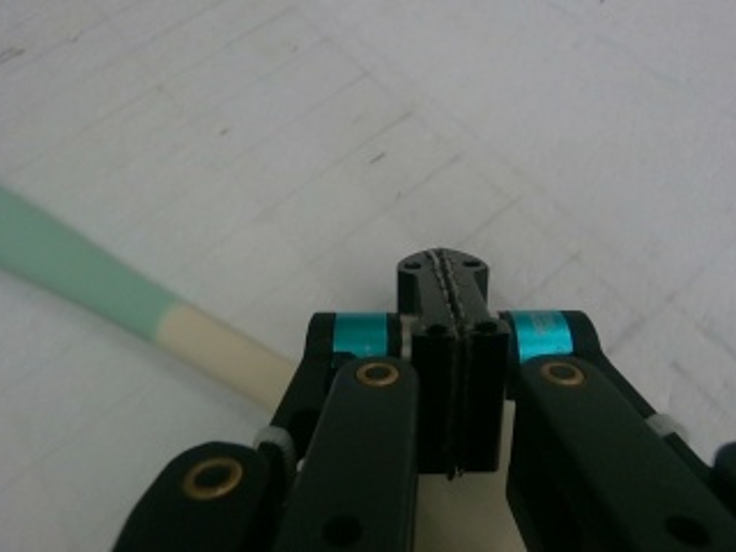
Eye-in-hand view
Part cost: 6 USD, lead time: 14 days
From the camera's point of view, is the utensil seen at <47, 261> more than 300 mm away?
no
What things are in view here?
A robot gripper, a long two-tone object and a whitish marked surface.
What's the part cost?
The part cost is 6 USD.
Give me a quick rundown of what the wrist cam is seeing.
A black gripper with teal accents is in the foreground with its jaws closed. Behind and below it, a long object, part green and part beige, lies across a pale surface with faint lines and scuffs.
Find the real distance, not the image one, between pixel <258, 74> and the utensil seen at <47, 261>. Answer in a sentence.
The direct distance between pixel <258, 74> and the utensil seen at <47, 261> works out to 75 mm.
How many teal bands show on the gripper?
Two
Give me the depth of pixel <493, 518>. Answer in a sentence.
The range from the camera to pixel <493, 518> is 79 mm.
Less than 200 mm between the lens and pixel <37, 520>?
yes
